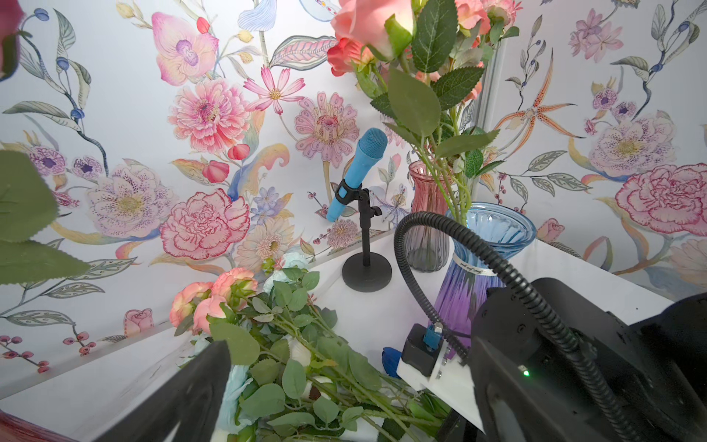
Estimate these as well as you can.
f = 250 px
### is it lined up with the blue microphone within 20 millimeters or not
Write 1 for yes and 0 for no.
0

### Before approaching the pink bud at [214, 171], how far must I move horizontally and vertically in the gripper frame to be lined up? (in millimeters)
left: 246, down: 48

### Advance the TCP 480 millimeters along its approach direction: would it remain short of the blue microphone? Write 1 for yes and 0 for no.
0

